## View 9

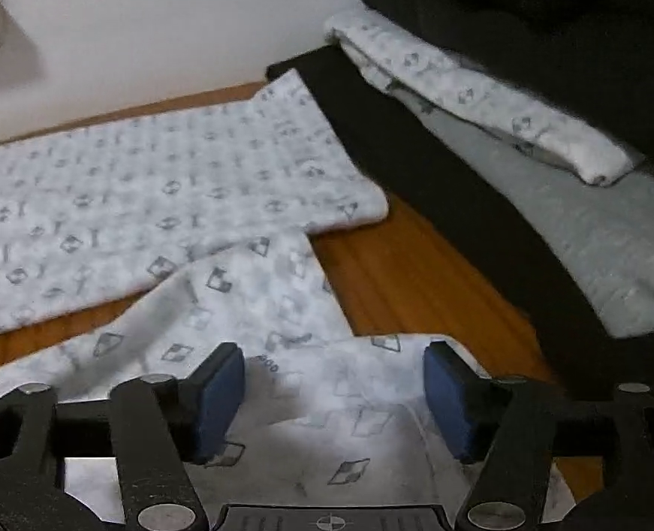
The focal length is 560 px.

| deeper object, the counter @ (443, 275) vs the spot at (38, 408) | The counter @ (443, 275) |
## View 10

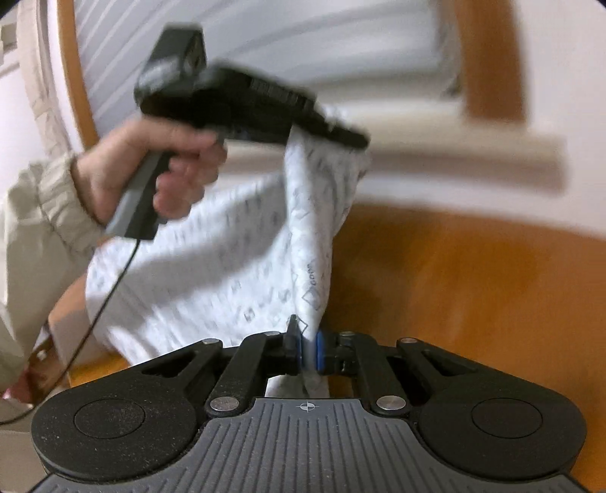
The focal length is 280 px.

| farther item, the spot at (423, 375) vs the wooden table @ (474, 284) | The wooden table @ (474, 284) |
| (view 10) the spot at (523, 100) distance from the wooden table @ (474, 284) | 20.1 cm |
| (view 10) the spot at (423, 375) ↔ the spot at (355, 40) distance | 41.5 cm |
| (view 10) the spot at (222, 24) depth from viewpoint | 38.4 cm |
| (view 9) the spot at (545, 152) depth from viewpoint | 22.6 cm |
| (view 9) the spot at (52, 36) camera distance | 36.1 cm |
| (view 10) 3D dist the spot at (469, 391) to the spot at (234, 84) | 18.9 cm |
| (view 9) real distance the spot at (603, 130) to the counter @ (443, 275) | 9.2 cm |
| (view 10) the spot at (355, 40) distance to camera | 30.9 cm |
